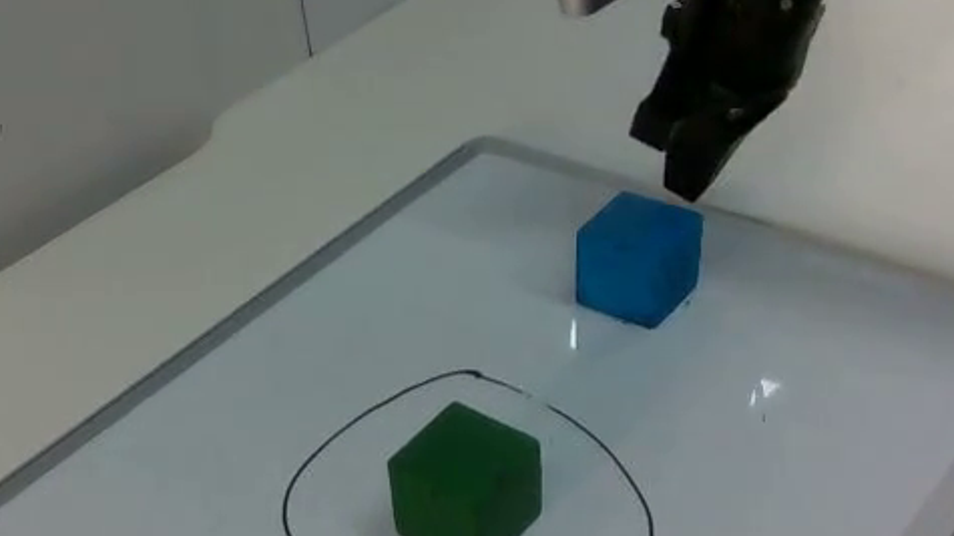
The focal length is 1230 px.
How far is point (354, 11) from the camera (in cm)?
103.6
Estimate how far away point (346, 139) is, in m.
0.890
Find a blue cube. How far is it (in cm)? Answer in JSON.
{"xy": [641, 259], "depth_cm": 64.2}
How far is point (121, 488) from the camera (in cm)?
62.8
